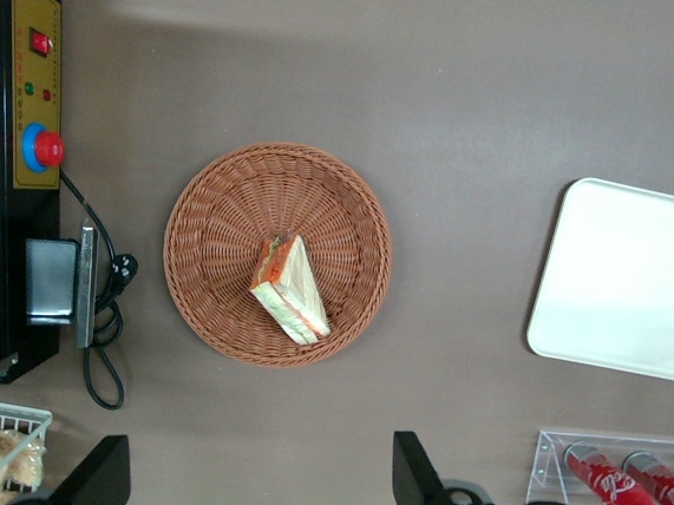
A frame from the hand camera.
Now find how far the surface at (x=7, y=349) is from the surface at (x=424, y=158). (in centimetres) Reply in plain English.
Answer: Straight-line distance, the surface at (x=424, y=158) to the surface at (x=7, y=349): 56.5 cm.
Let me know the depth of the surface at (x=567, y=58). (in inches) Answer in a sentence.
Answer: The depth of the surface at (x=567, y=58) is 25.0 in.
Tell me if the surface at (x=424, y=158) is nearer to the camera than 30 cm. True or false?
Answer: false
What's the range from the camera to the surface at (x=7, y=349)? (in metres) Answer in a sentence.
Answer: Looking through the camera, the surface at (x=7, y=349) is about 0.506 m away.
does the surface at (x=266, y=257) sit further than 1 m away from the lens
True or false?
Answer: false
